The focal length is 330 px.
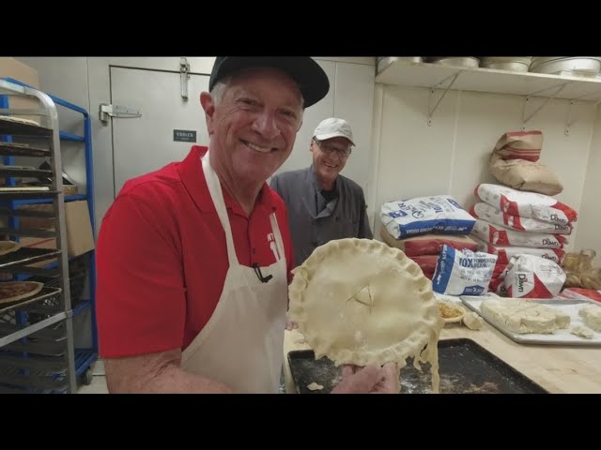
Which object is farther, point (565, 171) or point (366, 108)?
point (565, 171)

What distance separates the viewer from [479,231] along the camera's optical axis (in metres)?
2.79

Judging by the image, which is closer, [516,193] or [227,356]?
[227,356]

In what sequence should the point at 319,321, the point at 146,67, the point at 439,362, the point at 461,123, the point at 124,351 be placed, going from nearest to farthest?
the point at 124,351 → the point at 319,321 → the point at 439,362 → the point at 146,67 → the point at 461,123

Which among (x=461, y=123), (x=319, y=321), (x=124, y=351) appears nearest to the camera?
(x=124, y=351)

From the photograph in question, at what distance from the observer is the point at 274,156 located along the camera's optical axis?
0.96m

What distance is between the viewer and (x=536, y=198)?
8.53 feet

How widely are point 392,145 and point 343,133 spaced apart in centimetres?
94

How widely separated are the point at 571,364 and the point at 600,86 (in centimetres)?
233

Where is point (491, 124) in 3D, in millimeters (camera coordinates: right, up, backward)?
(1723, 910, -2971)

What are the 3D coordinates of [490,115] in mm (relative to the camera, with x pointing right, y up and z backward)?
(1709, 983, -2961)

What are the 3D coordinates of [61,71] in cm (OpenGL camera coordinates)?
(-174, 112, -240)

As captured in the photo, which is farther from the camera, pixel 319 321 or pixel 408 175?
pixel 408 175

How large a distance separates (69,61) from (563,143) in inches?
167

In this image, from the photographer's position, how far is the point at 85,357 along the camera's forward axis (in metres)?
2.54

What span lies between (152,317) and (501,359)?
4.60ft

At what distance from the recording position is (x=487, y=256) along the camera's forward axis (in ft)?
7.22

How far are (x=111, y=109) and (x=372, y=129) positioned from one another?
2.04 meters

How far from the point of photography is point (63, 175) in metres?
2.37

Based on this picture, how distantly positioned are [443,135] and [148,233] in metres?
2.84

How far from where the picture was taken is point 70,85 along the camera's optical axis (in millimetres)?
2412

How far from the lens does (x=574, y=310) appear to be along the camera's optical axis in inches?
76.9

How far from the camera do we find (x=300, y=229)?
224cm
